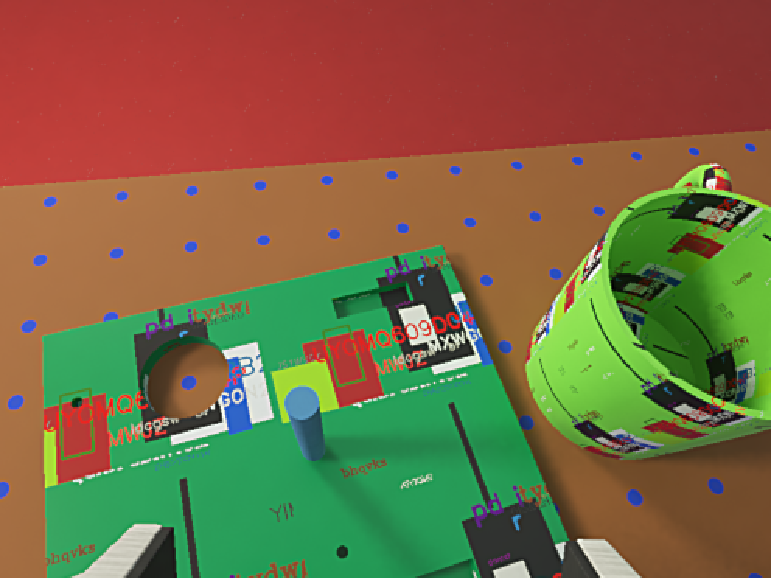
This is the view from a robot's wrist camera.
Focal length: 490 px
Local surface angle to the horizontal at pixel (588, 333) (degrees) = 89°
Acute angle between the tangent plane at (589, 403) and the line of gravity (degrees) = 3°
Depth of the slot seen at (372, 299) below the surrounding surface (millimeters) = 5 mm
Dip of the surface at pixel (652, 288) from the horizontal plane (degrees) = 87°
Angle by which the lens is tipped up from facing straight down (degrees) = 30°
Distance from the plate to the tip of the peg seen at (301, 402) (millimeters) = 65 mm
